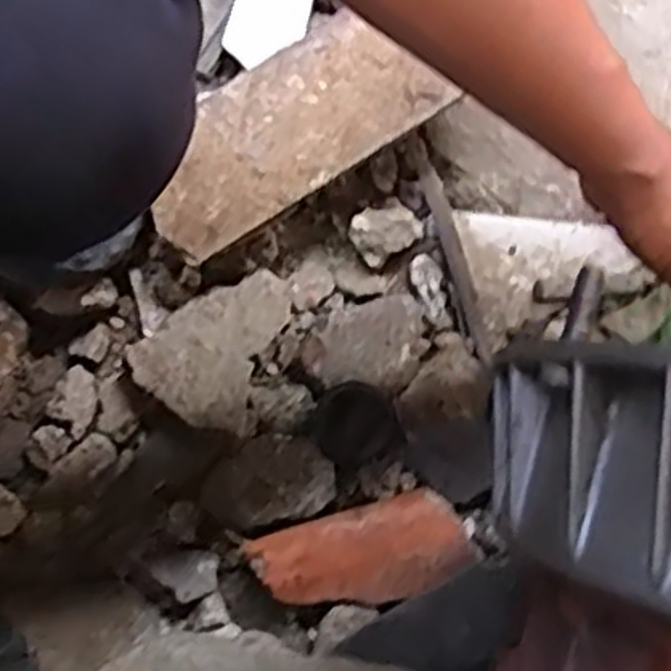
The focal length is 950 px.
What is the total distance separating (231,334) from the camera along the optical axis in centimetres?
59.8

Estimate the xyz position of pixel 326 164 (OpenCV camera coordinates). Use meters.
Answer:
(-0.005, -0.105, 0.586)

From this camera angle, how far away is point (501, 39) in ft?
1.20

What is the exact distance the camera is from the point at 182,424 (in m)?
0.61

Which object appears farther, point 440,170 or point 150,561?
point 440,170

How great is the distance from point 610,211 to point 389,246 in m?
0.18

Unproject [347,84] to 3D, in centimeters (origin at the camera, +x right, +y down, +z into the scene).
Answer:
(0.8, -15.9, 60.2)

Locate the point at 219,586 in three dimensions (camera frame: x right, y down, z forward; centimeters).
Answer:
(-7.2, 15.6, 59.6)

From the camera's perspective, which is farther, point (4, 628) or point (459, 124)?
point (459, 124)

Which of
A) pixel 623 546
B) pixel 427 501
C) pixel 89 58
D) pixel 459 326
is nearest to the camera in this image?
pixel 89 58

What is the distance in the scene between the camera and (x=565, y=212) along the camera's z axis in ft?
2.08

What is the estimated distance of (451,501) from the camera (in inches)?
22.99

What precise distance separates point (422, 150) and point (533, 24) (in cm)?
28.2

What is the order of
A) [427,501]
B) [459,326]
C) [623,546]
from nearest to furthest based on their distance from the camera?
[623,546], [427,501], [459,326]

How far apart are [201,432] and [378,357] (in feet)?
0.40

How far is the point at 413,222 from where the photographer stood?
0.62 m

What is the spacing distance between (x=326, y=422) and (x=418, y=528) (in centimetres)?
9.3

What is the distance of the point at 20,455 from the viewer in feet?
2.01

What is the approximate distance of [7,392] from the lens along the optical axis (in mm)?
619

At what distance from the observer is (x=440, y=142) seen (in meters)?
0.65

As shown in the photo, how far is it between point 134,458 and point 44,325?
0.359ft

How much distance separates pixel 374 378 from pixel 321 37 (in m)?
0.22

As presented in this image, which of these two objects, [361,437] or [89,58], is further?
[361,437]
